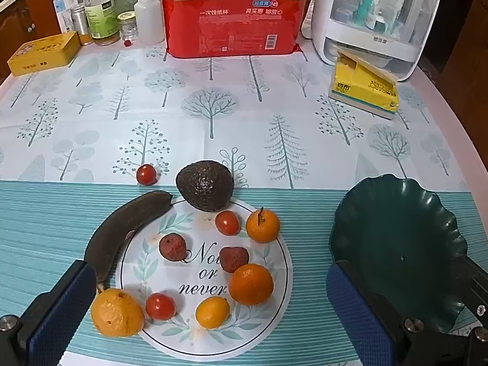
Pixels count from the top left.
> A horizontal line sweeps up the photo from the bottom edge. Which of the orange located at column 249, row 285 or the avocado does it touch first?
the orange
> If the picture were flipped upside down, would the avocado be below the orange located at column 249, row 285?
yes
